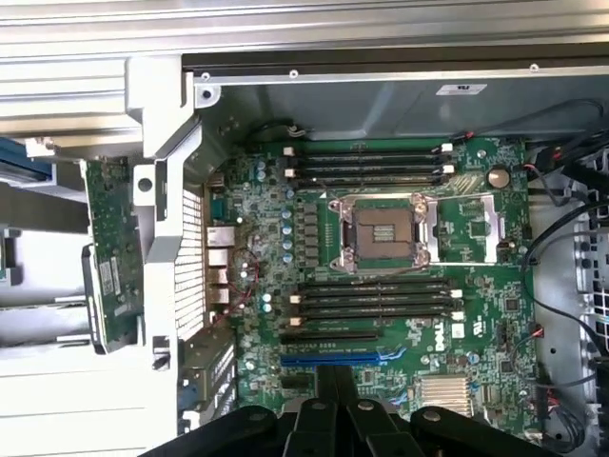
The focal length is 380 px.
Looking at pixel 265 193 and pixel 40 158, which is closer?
pixel 40 158

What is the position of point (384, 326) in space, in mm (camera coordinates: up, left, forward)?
(-88, -77, 355)

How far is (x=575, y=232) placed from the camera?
36.7 centimetres

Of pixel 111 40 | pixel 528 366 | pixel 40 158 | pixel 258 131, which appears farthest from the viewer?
pixel 111 40

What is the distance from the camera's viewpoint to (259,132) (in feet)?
1.101

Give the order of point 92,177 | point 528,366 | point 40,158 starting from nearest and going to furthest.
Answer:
point 40,158 → point 92,177 → point 528,366

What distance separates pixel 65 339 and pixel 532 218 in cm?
46.4

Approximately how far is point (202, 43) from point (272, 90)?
207 mm

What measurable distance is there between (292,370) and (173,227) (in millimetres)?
199

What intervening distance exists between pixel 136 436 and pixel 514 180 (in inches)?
17.72

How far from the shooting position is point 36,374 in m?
0.375

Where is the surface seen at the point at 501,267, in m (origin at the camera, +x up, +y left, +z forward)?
(-0.033, -0.190, 0.358)

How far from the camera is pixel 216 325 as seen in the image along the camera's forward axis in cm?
34.2

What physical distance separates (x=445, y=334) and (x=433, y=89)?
0.225 meters

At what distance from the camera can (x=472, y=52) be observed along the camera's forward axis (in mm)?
210

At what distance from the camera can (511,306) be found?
35.6 centimetres

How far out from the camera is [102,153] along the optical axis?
37.5 centimetres

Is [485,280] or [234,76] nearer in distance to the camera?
[234,76]

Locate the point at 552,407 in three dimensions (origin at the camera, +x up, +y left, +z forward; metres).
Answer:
(-0.164, -0.235, 0.350)

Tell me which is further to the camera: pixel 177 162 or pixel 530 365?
pixel 530 365

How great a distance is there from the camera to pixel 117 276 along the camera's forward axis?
316mm

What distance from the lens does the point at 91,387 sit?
373 millimetres

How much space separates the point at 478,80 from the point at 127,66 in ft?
0.671
